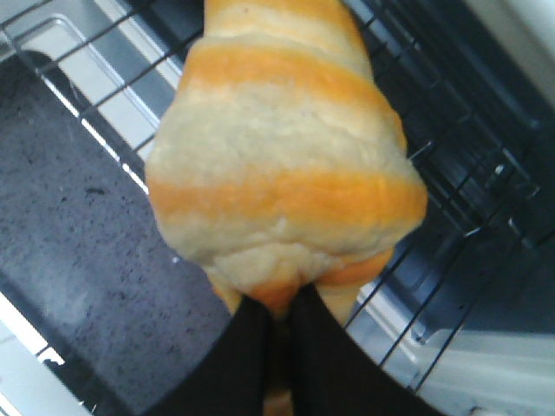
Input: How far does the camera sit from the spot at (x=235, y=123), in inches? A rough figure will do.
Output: 4 inches.
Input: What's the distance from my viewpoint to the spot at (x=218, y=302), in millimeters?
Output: 247 millimeters.
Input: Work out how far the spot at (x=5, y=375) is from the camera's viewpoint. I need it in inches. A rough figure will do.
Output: 7 inches.
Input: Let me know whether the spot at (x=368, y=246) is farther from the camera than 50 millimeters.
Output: Yep.
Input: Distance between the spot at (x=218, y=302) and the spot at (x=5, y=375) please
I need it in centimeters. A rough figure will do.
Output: 11 centimeters.
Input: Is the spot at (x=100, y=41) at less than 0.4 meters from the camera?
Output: Yep.
